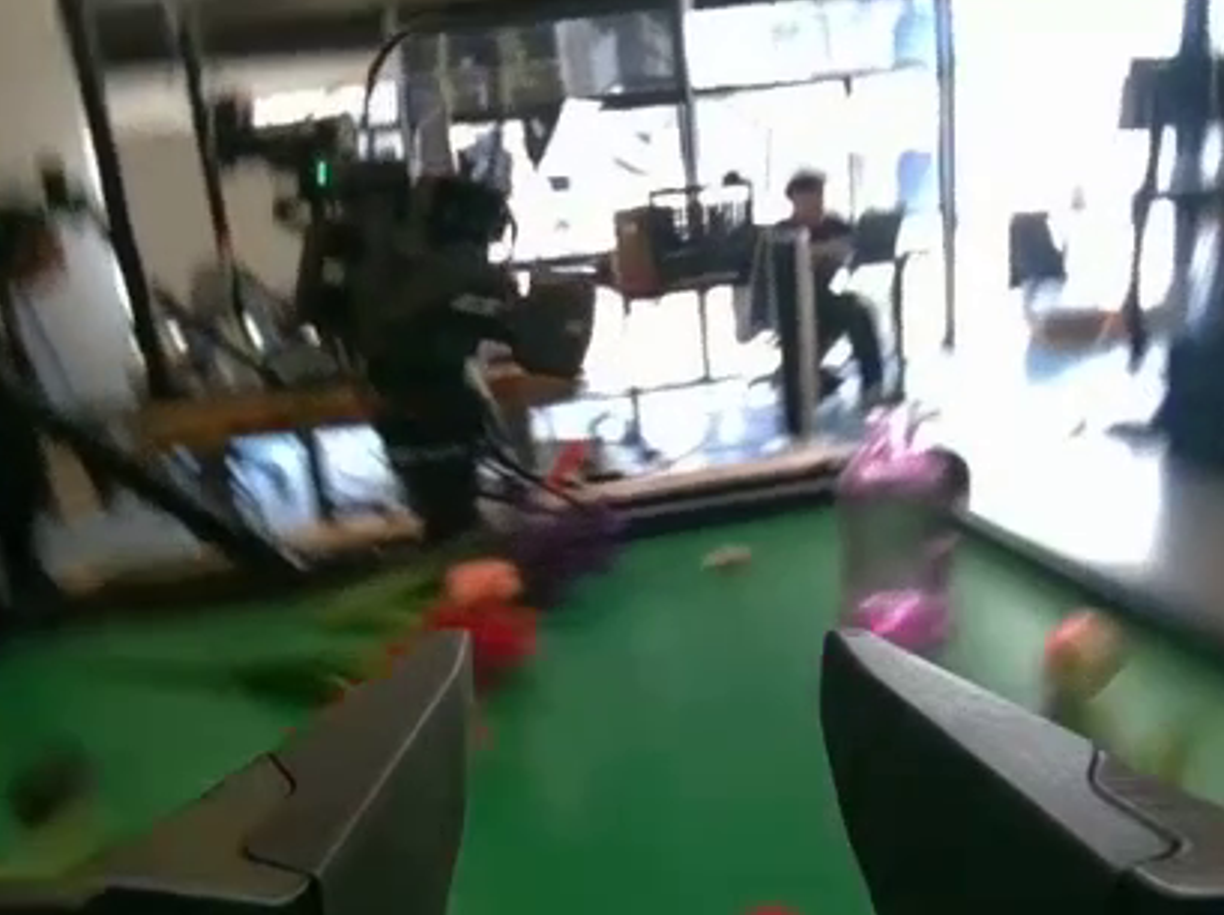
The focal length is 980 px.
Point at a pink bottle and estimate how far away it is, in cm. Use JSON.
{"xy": [905, 479], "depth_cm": 52.4}
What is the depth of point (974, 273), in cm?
411.7
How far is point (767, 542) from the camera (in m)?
0.723
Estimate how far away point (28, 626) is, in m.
0.742
